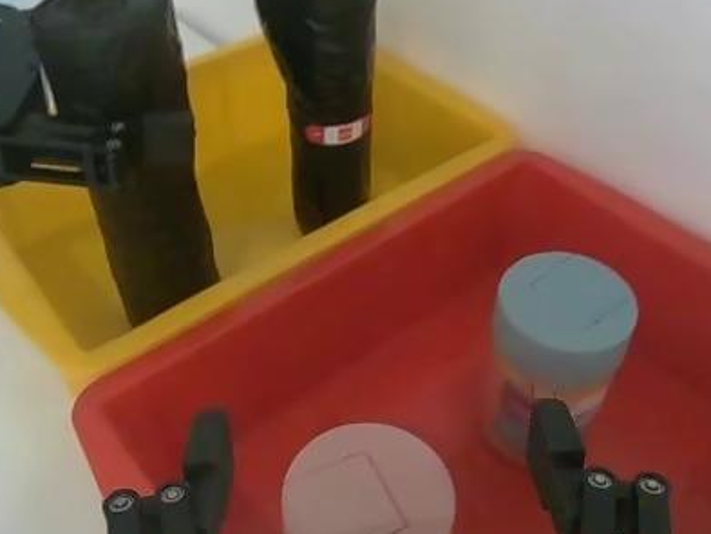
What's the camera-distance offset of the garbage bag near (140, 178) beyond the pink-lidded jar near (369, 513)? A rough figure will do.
Depth difference is 7 centimeters.
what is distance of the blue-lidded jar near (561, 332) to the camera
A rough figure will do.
Looks like 24 centimeters.
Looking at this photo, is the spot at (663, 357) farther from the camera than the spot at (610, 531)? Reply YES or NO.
YES
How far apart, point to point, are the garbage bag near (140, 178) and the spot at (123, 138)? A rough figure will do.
Looks like 2 centimeters.
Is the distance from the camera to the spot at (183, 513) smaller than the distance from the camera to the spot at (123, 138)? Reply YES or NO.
YES
